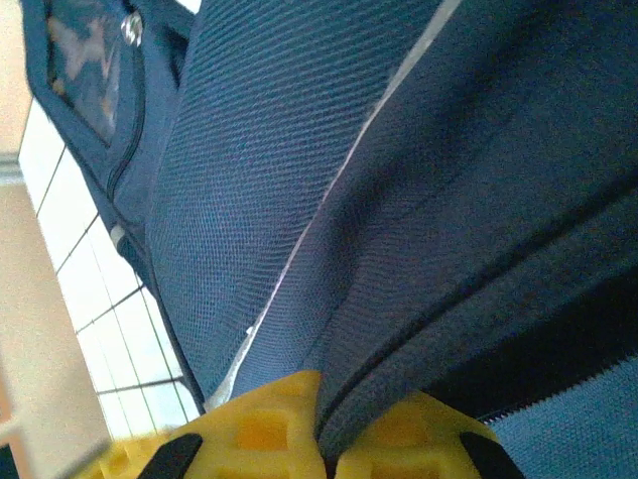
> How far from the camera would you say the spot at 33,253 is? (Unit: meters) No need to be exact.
0.68 meters
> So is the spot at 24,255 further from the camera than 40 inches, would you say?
no
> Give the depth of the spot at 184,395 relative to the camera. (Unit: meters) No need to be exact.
0.39 meters
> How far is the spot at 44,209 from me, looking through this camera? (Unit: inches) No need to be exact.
23 inches
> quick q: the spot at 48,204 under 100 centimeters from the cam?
yes
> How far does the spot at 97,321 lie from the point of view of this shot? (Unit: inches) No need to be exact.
21 inches
